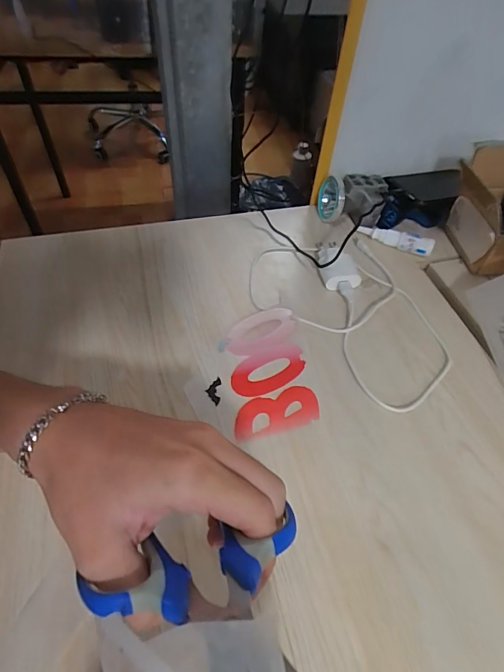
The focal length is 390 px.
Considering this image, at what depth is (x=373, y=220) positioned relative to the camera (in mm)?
543

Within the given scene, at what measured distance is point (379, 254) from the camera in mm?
524

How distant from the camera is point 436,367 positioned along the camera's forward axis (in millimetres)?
410

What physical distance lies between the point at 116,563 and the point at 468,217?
0.552 meters

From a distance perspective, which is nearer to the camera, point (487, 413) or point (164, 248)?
point (487, 413)

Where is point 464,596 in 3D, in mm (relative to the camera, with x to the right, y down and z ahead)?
(157, 192, 291)

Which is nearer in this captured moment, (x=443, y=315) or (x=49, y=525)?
(x=49, y=525)

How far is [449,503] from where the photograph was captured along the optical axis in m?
0.328

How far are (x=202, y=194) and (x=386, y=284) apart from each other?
0.387m

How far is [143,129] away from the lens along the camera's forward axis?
202.5 centimetres

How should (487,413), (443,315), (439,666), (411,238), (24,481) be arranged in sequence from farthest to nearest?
(411,238)
(443,315)
(487,413)
(24,481)
(439,666)

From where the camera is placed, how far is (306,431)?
1.181ft

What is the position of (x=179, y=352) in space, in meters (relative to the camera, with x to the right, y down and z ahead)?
(-0.074, 0.017, 0.403)

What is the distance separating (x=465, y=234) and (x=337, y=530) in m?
0.417

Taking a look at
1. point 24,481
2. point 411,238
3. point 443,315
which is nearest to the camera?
point 24,481

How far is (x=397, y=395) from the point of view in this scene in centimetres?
38.4

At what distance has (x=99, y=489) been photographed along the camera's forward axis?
19.5cm

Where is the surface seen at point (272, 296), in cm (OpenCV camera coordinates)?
(2.4, -4.6, 46.0)

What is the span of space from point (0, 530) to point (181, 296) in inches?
10.69

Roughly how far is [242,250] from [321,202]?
14.5 cm

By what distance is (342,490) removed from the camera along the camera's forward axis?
32.9cm

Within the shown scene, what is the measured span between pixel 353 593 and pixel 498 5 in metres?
0.635

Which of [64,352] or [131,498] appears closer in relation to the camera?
[131,498]
